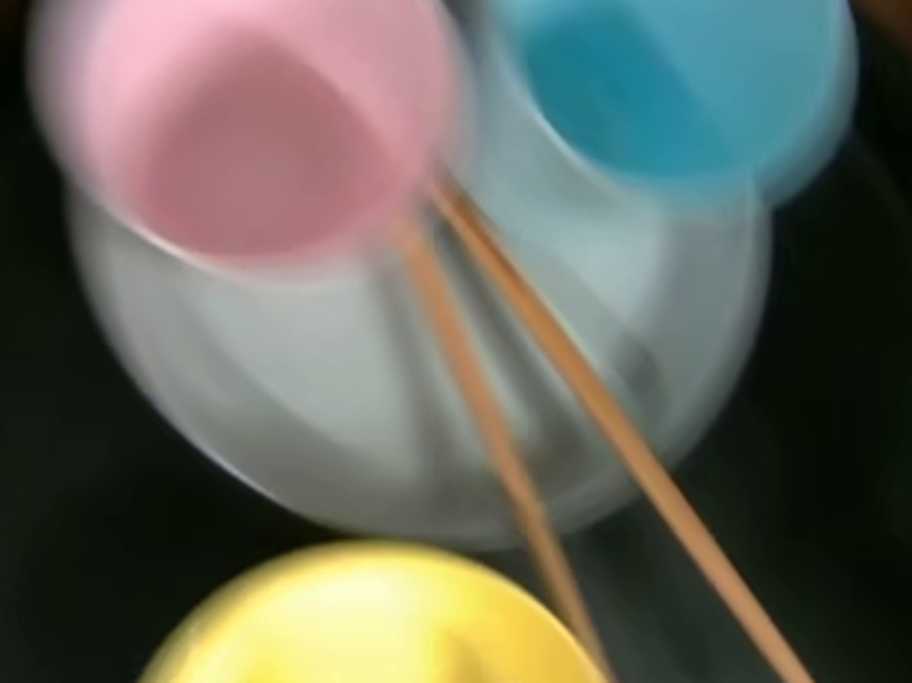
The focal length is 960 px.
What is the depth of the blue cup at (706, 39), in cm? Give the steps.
Actual size ≈ 8.1 cm
Edges: (485, 39), (854, 39)
Size in the image = 854 - 485 = 369 px
Depth = focal length * actual size / size in the image = 960 * 8.1 / 369 = 21.1 cm
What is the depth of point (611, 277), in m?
0.284
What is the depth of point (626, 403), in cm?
27.7
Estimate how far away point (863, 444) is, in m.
0.293
